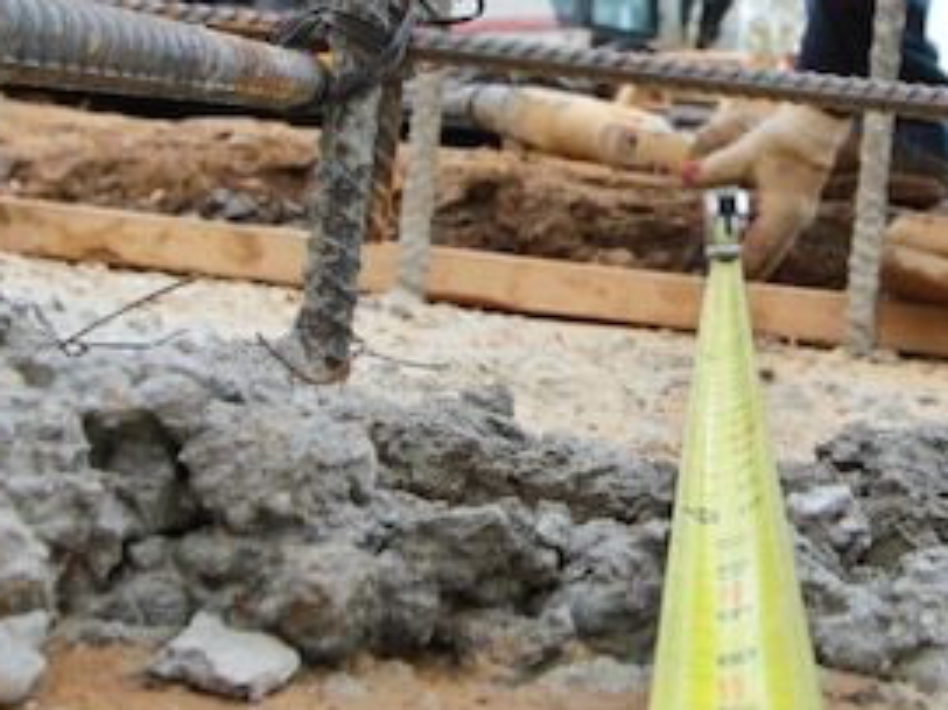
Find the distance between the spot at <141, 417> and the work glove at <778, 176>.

about 112.8 cm

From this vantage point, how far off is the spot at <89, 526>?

about 81.2 cm

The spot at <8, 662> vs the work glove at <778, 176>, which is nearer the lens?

the spot at <8, 662>

